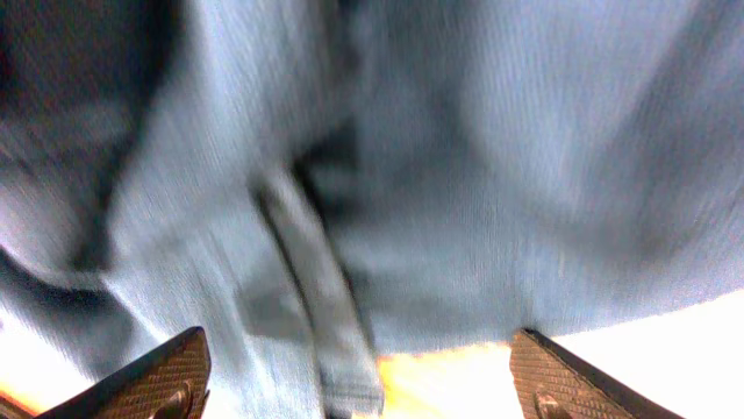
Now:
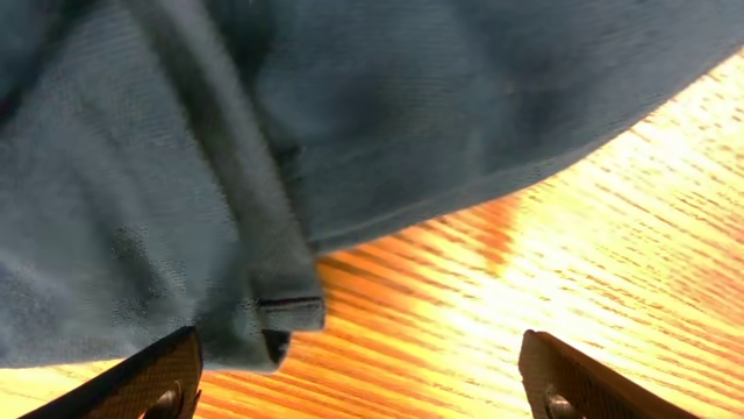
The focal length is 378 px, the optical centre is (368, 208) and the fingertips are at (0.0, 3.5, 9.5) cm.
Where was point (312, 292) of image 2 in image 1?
[374, 393]
